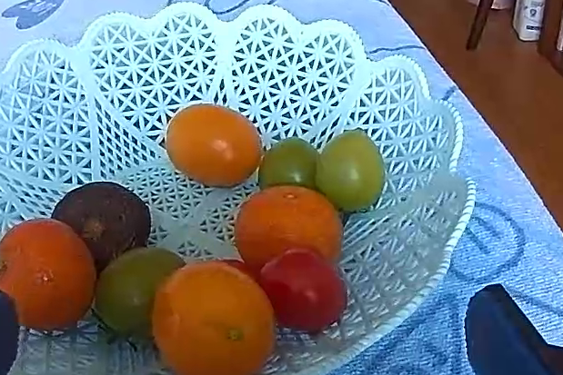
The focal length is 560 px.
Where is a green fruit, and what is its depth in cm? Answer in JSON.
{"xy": [351, 166], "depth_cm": 21.1}
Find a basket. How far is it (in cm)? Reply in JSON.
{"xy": [68, 117], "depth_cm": 27.0}
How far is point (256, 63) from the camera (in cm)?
28.4
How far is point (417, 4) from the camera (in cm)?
208.7
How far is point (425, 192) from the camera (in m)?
0.197
